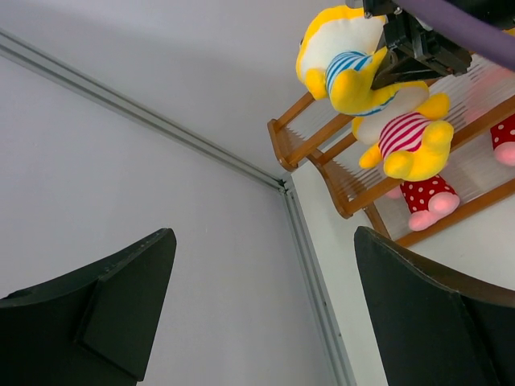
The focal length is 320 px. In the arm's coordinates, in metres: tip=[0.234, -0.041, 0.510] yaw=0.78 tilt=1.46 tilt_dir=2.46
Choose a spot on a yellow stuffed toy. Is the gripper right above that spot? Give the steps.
Yellow stuffed toy: pixel (339, 60)
Going straight down, the gripper lands at: (508, 334)
Error right in the image ≈ -0.001 m
Error up in the image ≈ 0.252 m
Image right, in the arm's axes = (cos(yaw), sin(yaw)) = (cos(0.78), sin(0.78)) = (0.711, 0.703)
Image up, in the arm's axes = (-sin(yaw), cos(yaw)) = (-0.703, 0.711)
Move = error right × image right + error up × image up = -0.001 × (0.711, 0.703) + 0.252 × (-0.703, 0.711) = (-0.178, 0.178) m
Target = tip + move = (0.234, -0.041) + (-0.178, 0.178) = (0.056, 0.137) m
Distance to move = √((-0.178)² + 0.178²) = 0.252 m
Lined up (within 0.02 m)? 0.252 ≥ 0.02, so no
